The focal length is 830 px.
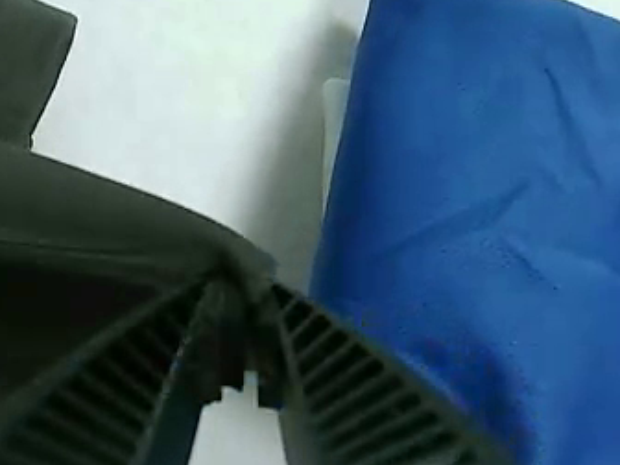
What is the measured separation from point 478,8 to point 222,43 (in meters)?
0.069

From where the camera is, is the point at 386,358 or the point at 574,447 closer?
the point at 386,358

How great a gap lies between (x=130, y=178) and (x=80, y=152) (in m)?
0.014

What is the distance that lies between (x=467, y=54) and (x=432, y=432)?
0.126 m

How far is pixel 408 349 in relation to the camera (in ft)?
0.563

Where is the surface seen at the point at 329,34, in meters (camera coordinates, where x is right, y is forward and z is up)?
(0.006, 0.234, 0.057)

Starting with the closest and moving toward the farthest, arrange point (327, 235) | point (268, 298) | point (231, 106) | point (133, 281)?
point (268, 298) → point (133, 281) → point (327, 235) → point (231, 106)

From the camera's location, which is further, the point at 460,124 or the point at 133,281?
the point at 460,124

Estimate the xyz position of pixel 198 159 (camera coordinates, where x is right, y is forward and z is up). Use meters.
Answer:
(-0.029, 0.217, 0.019)

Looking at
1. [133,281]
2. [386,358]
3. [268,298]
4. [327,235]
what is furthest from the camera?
[327,235]

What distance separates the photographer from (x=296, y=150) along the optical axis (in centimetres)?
22.4

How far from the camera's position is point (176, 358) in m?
0.113

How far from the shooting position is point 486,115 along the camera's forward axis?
7.62 inches

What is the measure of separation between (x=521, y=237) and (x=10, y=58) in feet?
0.405

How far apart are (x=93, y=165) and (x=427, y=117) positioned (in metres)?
0.085

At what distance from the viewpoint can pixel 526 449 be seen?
0.166 metres

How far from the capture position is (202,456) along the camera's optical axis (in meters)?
0.202

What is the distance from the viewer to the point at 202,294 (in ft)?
0.430

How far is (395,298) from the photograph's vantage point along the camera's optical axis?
6.86 inches

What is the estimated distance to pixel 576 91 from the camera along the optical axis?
0.199 m

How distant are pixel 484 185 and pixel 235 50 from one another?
0.270 ft

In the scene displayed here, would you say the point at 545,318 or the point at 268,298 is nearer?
the point at 268,298

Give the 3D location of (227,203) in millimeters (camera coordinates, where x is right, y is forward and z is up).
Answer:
(-21, 217, 7)
